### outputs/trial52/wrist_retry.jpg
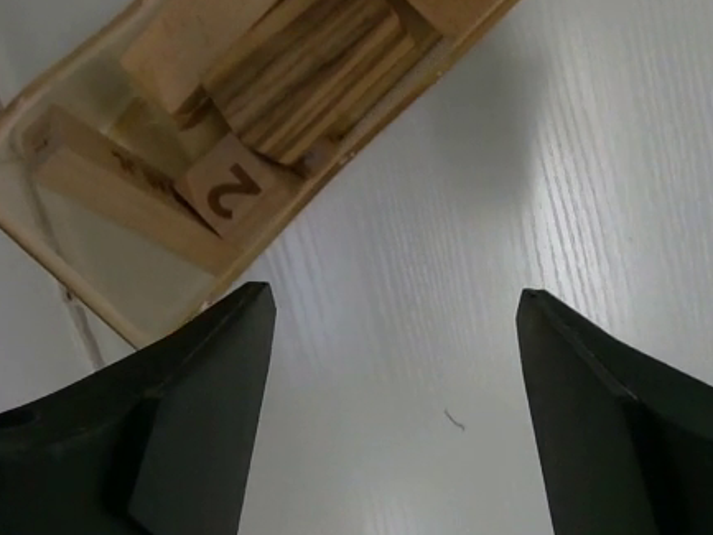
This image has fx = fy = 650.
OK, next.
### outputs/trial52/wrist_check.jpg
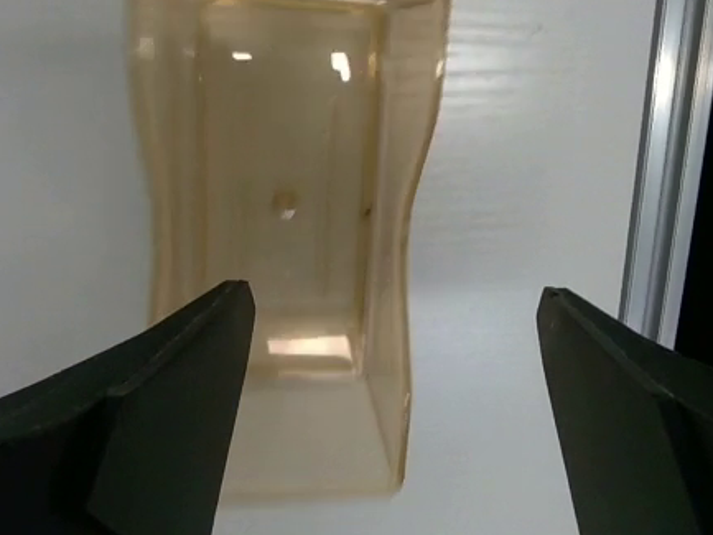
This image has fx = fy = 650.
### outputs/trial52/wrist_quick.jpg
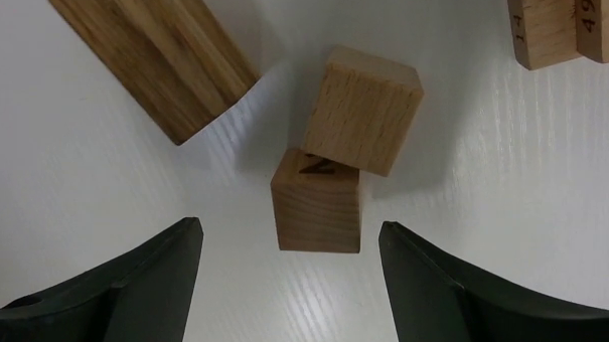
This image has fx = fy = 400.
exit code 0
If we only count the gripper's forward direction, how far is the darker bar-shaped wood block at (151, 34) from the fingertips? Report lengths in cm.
~2.7cm.
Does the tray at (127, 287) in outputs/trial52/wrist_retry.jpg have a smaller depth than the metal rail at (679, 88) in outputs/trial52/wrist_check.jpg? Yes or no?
Yes.
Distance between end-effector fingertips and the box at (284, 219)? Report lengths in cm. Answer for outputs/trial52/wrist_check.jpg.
~9.9cm.
